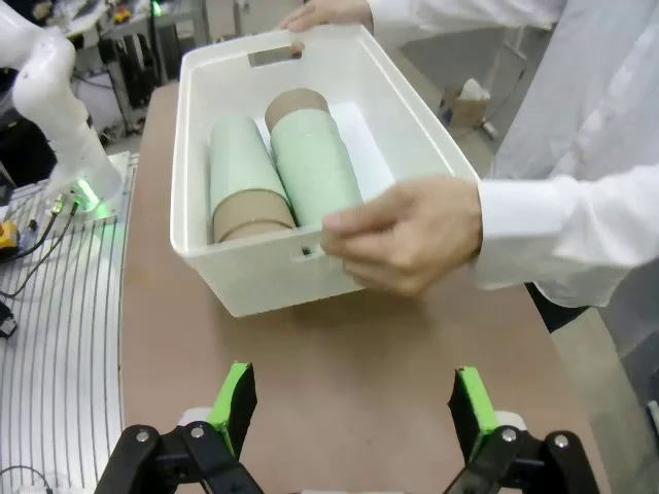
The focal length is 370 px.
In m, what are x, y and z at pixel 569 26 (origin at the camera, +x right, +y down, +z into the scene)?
(0.349, -0.341, 0.377)

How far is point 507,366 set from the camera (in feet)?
1.479

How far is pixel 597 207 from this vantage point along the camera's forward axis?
0.257 m

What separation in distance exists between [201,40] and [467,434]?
2.333 meters

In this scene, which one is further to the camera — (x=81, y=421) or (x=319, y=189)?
(x=81, y=421)

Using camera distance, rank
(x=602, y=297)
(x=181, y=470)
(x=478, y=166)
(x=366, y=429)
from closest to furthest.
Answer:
(x=181, y=470) < (x=366, y=429) < (x=602, y=297) < (x=478, y=166)

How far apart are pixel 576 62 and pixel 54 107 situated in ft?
2.965

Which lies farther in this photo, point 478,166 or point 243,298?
point 478,166

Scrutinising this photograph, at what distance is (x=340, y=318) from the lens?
1.602ft

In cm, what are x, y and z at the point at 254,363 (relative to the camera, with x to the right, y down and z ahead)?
(-9.5, 13.1, 44.7)

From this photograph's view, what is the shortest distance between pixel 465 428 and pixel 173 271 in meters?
0.502

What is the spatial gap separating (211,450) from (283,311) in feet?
1.348

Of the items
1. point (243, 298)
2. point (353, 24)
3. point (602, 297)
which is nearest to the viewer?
point (243, 298)

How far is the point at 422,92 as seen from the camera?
2.517 m

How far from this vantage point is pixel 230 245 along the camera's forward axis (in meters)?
0.267

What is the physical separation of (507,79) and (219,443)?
3630 millimetres

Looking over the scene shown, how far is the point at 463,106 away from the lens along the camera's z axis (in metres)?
2.162

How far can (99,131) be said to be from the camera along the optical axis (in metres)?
2.092

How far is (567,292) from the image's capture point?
57.9 cm

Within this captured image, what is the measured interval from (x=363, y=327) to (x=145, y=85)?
254.2cm

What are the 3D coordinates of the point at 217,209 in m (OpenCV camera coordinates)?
(-0.107, -0.049, 0.339)

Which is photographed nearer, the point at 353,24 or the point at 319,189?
the point at 319,189

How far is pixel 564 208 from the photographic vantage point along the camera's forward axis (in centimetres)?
25.3
